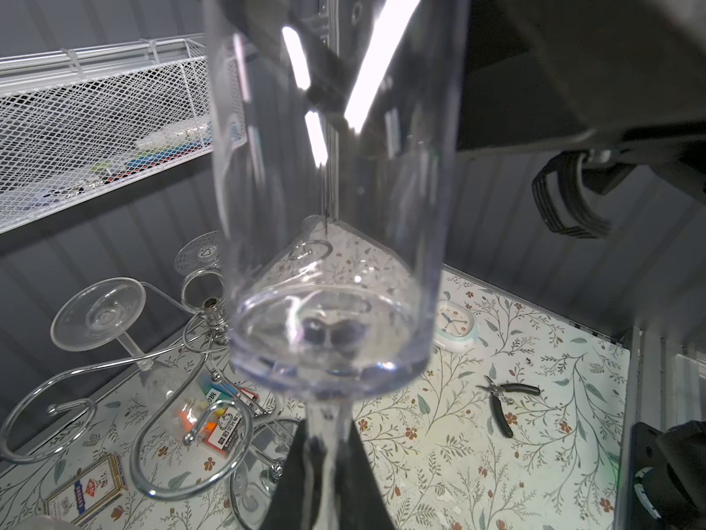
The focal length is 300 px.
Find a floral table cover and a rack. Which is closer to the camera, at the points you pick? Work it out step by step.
Floral table cover: pixel (457, 477), depth: about 42.5 cm
Rack: pixel (28, 133), depth: about 30.9 cm
Depths: 30.9 < 42.5
Closer to the camera: rack
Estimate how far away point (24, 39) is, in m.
0.340
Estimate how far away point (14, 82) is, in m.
0.328
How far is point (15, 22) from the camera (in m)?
0.330
